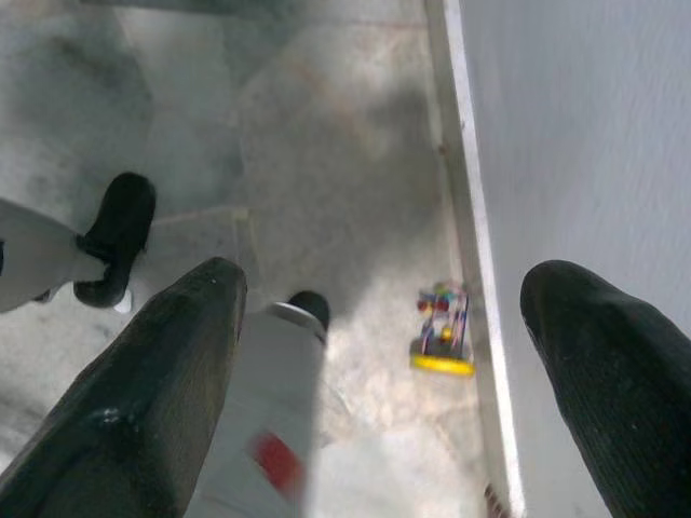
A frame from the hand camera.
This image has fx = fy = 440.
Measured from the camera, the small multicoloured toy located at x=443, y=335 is 63.6 cm away.
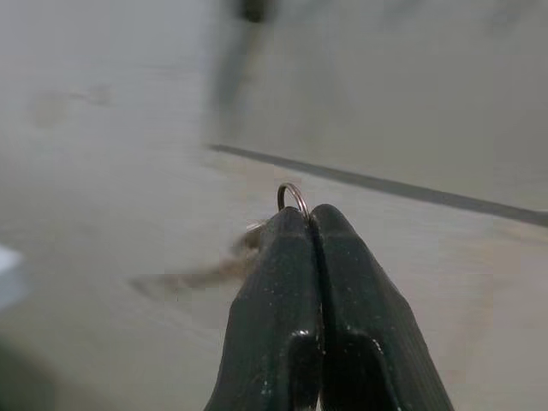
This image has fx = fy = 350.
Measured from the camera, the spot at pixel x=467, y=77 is 22.9 cm away.
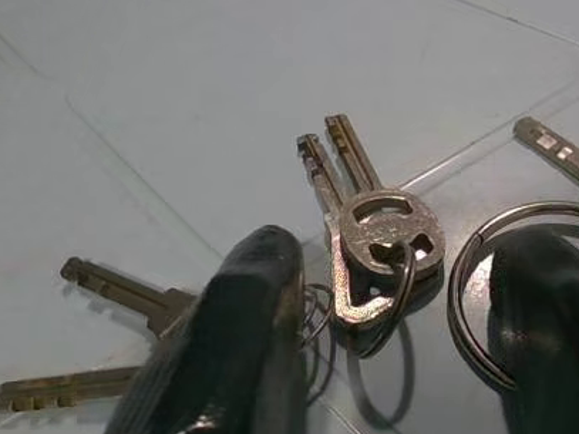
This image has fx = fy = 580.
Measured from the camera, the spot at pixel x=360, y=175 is 13.2 cm away.
